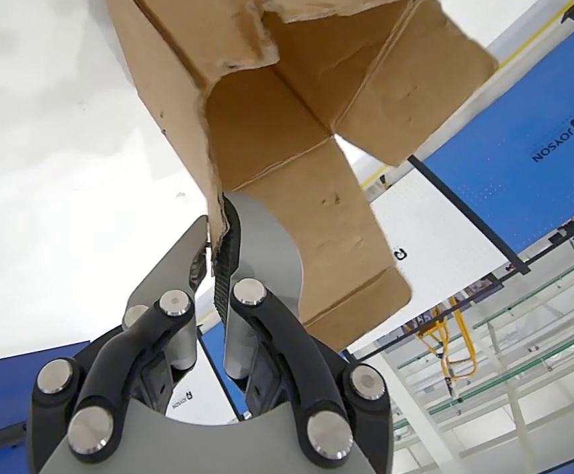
Tell me the distance from the viewpoint to the spot at <169, 283>. I need it in feet. Just the number.
0.3
Tell me the distance from the viewpoint to the spot at <175, 267>. I need it in feet. Just the number.
0.3
Tell me the distance from the viewpoint to the spot at <506, 115>. I need it in feet. Just the number.
8.3
Tell me the distance from the viewpoint to the spot at <402, 246>. I need it in feet. Just the number.
9.4
Tell me the distance from the viewpoint to the spot at <452, 247>. I need it in feet. Just the number.
8.8
Tell me the distance from the viewpoint to the spot at <261, 4>. I need it in feet. Just the number.
0.3
Estimate depth: the spot at <534, 200>. I need it in feet. Just the number.
7.9
In the actual world, the spot at <452, 247> is how far from the spot at <402, 246>? I need it in feet. Just the number.
1.2
